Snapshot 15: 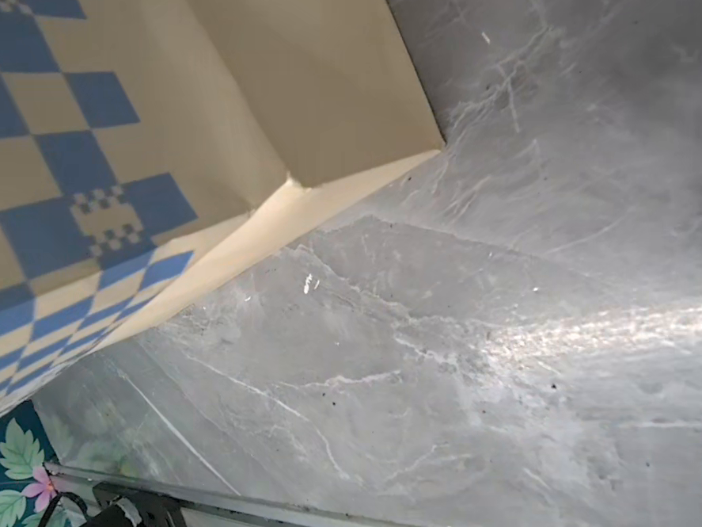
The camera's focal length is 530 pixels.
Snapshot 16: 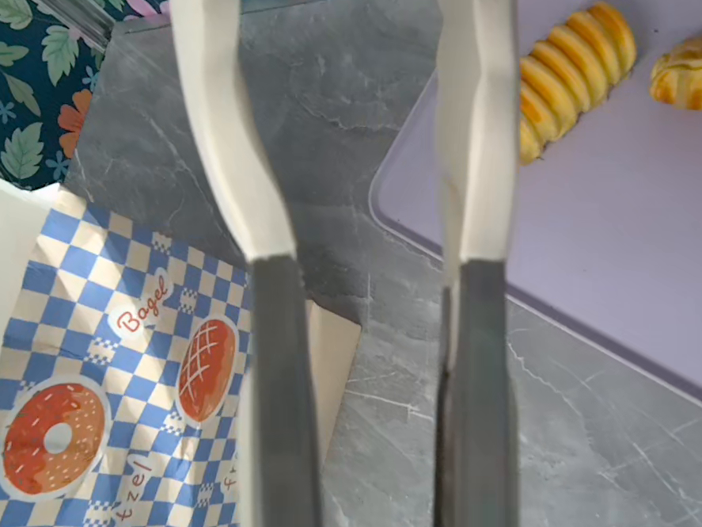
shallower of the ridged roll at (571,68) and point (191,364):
point (191,364)
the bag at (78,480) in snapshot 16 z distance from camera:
10.1 inches
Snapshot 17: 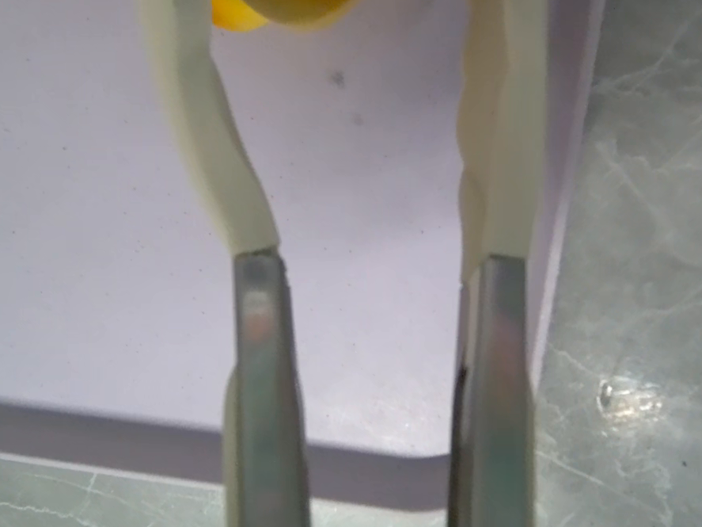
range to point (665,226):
5.3 inches
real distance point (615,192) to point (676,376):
2.1 inches
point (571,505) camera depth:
6.5 inches
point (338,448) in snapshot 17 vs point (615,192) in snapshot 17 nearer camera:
point (615,192) in snapshot 17
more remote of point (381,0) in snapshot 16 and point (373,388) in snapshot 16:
point (381,0) in snapshot 16
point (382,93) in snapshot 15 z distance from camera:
6.6 inches
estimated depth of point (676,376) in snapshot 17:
5.8 inches
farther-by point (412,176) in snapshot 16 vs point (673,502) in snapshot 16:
6.1 inches
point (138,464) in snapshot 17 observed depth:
6.9 inches
